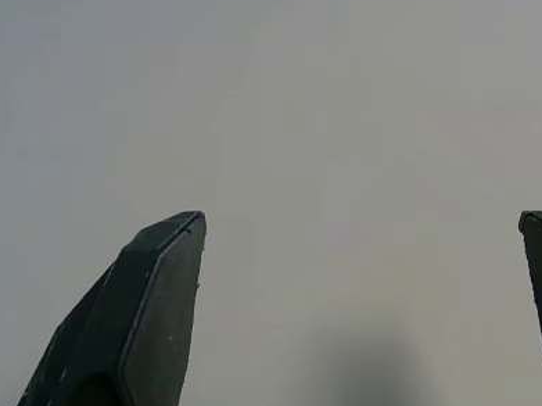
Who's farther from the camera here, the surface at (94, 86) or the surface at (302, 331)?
surface at (94, 86)
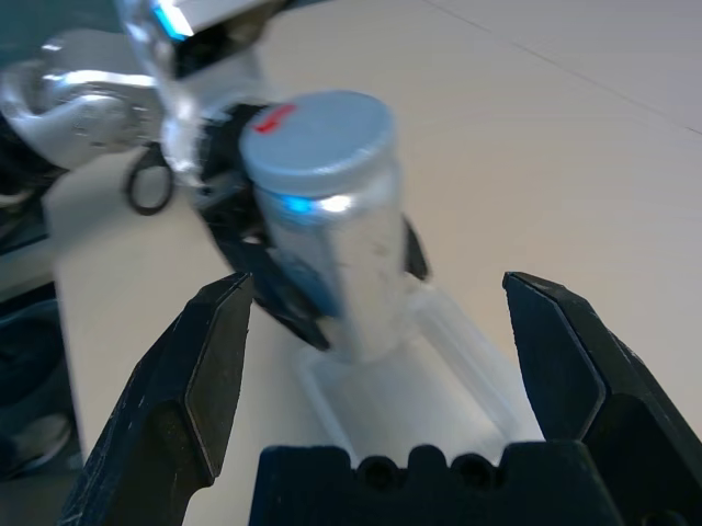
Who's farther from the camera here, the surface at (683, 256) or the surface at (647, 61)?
surface at (647, 61)
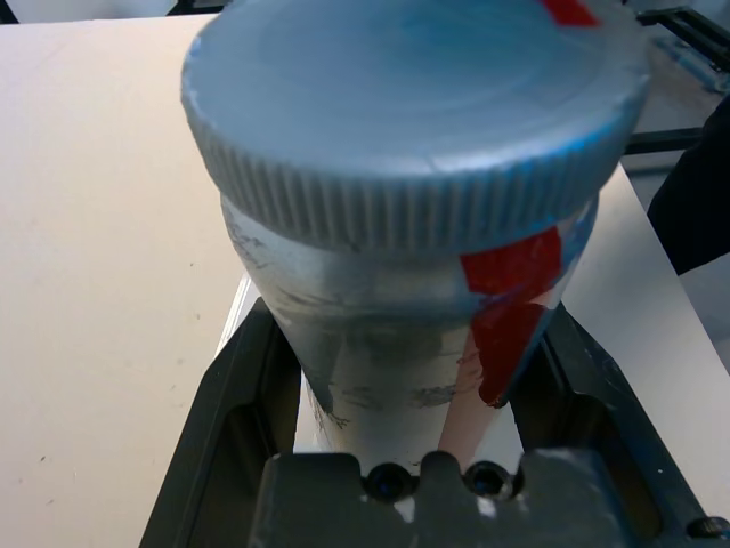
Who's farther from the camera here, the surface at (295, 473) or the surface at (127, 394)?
surface at (127, 394)
